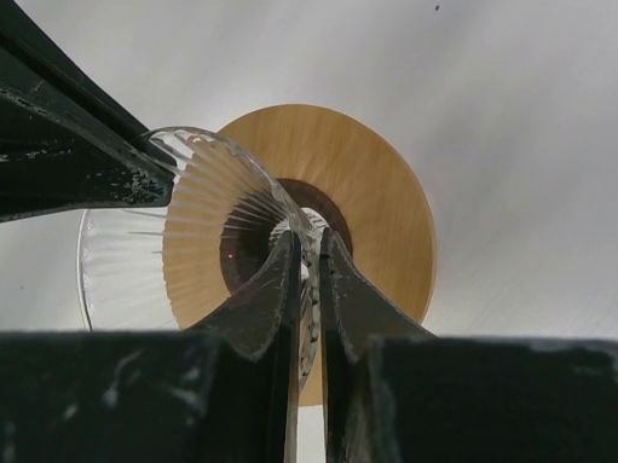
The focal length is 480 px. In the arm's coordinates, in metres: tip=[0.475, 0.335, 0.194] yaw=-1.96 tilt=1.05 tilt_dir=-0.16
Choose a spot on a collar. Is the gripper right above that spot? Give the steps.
Collar: pixel (387, 197)
Where the gripper would land: (412, 242)
Gap right in the image ≈ 0.016 m (measured parallel to the ground, though from here the point appears left of the landing spot)
Gap up in the image ≈ 0.015 m
Image right, in the arm's axes = (cos(yaw), sin(yaw)) = (cos(-1.96), sin(-1.96)) = (-0.379, -0.925)
Image up, in the arm's axes = (-sin(yaw), cos(yaw)) = (0.925, -0.379)
Move = gap right × image right + gap up × image up = 0.016 × (-0.379, -0.925) + 0.015 × (0.925, -0.379) = (0.008, -0.020) m
Target = tip + move = (0.475, 0.335) + (0.008, -0.020) = (0.483, 0.315) m
Distance to move = √(0.008² + (-0.020)²) = 0.022 m
Lined up (within 0.02 m)? 0.022 ≥ 0.02, so no
